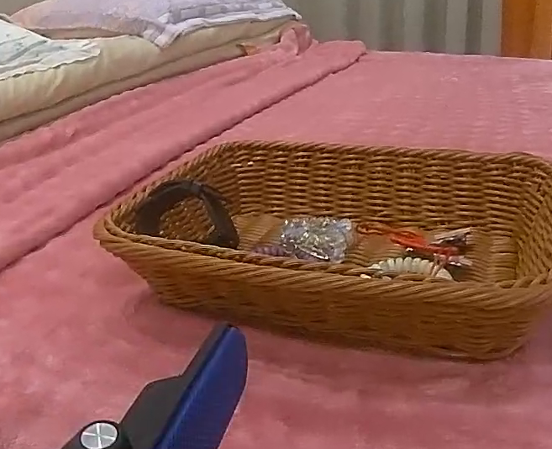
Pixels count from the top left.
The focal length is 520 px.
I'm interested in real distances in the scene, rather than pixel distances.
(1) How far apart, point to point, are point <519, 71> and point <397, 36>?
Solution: around 95.8cm
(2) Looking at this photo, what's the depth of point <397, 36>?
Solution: around 192.0cm
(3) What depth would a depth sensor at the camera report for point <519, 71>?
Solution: around 105.1cm
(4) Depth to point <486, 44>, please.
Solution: around 177.4cm
